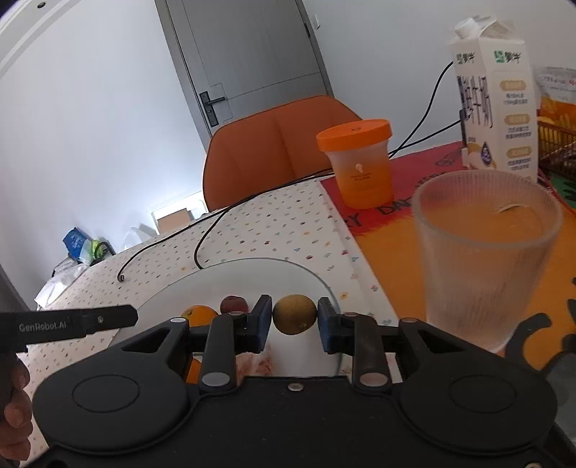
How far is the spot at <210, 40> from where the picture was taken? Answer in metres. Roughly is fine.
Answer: 1.27
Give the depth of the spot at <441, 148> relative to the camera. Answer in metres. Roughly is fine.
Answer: 0.49
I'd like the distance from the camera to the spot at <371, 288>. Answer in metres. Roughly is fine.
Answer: 0.22
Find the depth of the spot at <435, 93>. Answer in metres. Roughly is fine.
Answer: 0.68
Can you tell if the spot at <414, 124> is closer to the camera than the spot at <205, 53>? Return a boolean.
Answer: True
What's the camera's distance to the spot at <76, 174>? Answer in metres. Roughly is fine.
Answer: 1.44
